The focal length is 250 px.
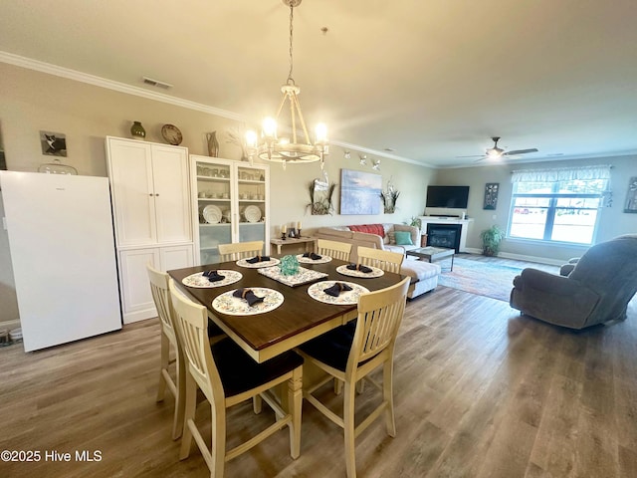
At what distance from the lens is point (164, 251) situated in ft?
9.63

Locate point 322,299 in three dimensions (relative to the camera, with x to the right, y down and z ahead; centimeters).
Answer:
(3, 37, 152)

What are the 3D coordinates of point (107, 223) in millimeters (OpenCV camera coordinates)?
(-2085, -153, 2467)

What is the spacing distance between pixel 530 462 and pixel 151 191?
3.83 metres

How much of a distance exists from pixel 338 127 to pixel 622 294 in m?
4.11

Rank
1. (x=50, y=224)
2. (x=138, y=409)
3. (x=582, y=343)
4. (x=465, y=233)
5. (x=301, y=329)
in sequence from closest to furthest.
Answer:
(x=301, y=329) → (x=138, y=409) → (x=50, y=224) → (x=582, y=343) → (x=465, y=233)

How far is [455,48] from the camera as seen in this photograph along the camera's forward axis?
6.40 ft

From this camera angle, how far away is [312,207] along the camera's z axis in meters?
4.82

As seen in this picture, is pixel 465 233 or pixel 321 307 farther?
pixel 465 233

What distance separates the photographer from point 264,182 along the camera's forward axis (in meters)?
3.72

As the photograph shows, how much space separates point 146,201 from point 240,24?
80.2 inches

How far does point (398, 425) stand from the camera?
165 cm

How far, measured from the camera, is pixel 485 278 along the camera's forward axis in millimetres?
4895

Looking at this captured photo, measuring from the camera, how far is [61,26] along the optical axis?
1813 mm

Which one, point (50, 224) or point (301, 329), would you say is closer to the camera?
point (301, 329)

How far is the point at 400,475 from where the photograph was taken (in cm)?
134

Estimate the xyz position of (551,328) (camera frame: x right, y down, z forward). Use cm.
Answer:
(280, 107, 299)

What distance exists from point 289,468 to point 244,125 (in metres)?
3.83

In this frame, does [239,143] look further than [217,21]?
Yes

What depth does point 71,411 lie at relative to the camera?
65.8 inches

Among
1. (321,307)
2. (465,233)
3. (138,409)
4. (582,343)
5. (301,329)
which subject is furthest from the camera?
(465,233)

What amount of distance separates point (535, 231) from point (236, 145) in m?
7.41

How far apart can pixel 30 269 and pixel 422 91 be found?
414cm
